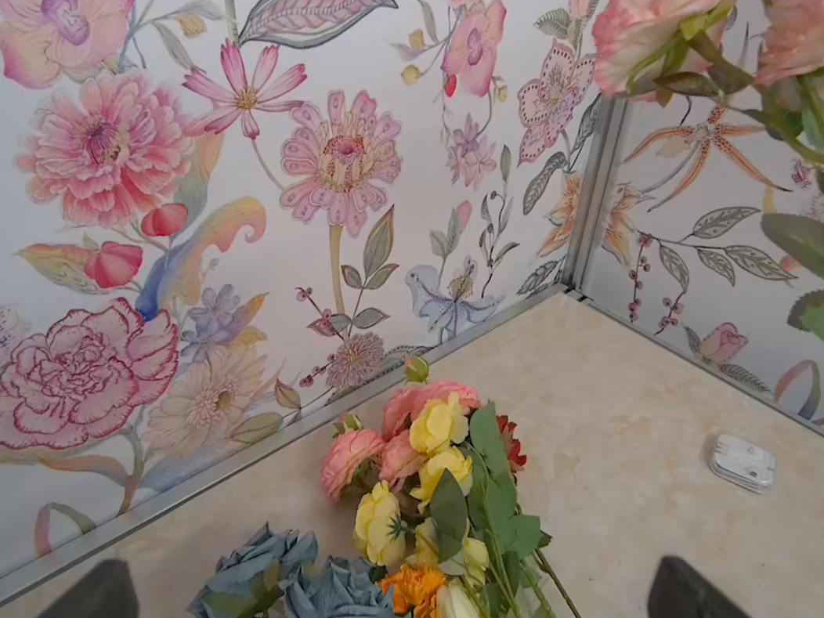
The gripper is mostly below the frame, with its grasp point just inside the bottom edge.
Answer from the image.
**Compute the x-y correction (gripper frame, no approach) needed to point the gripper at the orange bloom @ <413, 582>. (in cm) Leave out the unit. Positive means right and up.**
1.5, -27.7

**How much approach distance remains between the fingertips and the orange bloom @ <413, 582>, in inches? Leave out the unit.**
7.9

